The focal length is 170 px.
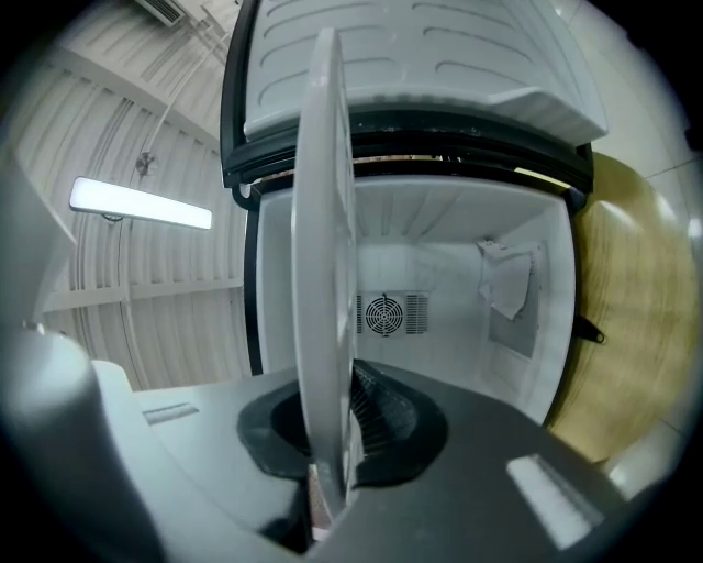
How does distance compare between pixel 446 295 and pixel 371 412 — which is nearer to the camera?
pixel 371 412

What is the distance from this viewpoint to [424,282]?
23.9 cm

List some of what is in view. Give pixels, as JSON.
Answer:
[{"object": "shelf", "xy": [326, 276]}]

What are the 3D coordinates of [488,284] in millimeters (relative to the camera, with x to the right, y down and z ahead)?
(225, 15, 219)

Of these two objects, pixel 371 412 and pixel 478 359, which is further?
pixel 478 359

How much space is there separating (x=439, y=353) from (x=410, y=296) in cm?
10.8

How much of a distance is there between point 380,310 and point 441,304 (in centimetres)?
9.6

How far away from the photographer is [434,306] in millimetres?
236

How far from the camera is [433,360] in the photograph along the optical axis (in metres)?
0.231

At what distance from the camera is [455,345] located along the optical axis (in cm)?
22.6

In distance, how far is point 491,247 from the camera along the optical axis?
0.698 ft

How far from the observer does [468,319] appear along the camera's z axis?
8.81 inches

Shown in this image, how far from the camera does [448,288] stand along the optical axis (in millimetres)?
234

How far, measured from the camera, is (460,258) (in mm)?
230

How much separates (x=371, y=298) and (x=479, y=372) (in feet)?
0.738

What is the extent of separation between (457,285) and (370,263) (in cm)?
14.2

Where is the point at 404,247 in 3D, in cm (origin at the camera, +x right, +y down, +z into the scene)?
(8.7, -4.1, 24.3)
